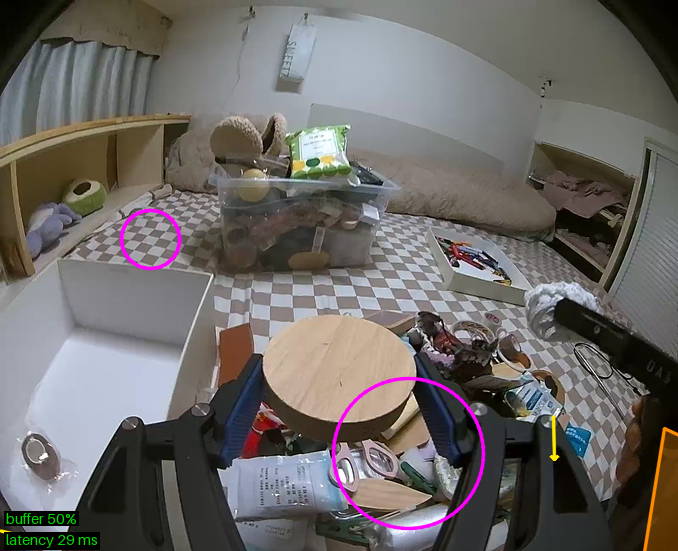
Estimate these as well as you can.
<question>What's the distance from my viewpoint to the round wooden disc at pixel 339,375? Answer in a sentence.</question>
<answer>Measured from the camera, the round wooden disc at pixel 339,375 is 9.9 cm away.</answer>
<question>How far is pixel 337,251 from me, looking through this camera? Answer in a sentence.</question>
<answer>From the viewpoint of this photo, pixel 337,251 is 56.2 cm away.</answer>
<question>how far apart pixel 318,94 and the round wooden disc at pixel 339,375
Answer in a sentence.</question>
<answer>Pixel 318,94 and the round wooden disc at pixel 339,375 are 129.6 cm apart.</answer>
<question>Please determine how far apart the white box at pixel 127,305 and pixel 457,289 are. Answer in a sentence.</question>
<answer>The straight-line distance between the white box at pixel 127,305 and pixel 457,289 is 63.8 cm.</answer>
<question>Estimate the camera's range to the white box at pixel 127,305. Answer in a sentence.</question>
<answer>The distance from the camera to the white box at pixel 127,305 is 25.6 cm.</answer>
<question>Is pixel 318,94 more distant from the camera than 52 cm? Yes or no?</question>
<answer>yes</answer>
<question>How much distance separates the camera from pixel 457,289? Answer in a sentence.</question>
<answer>The range from the camera to pixel 457,289 is 57.0 cm.</answer>
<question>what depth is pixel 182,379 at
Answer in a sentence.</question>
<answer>The z-distance from the camera to pixel 182,379 is 15.9 cm.</answer>
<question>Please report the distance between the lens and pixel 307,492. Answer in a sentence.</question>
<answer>Pixel 307,492 has a depth from the camera of 16.7 cm.</answer>
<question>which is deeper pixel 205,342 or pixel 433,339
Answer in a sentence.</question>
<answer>Of pixel 205,342 and pixel 433,339, the one farther from the camera is pixel 433,339.</answer>
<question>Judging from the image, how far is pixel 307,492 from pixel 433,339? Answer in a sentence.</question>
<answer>Measured point to point, pixel 307,492 and pixel 433,339 are 27.6 cm apart.</answer>
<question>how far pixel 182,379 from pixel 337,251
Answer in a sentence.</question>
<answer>The straight-line distance between pixel 182,379 and pixel 337,251 is 44.4 cm.</answer>
